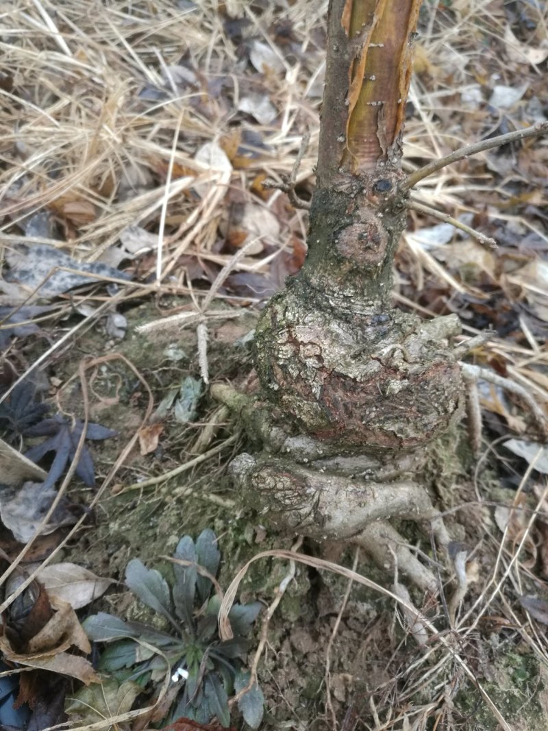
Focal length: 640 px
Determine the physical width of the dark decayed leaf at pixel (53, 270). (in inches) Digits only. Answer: 1.5
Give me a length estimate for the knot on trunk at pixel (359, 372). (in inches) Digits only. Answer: 4.4
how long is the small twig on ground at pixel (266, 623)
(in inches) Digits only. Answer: 4.1
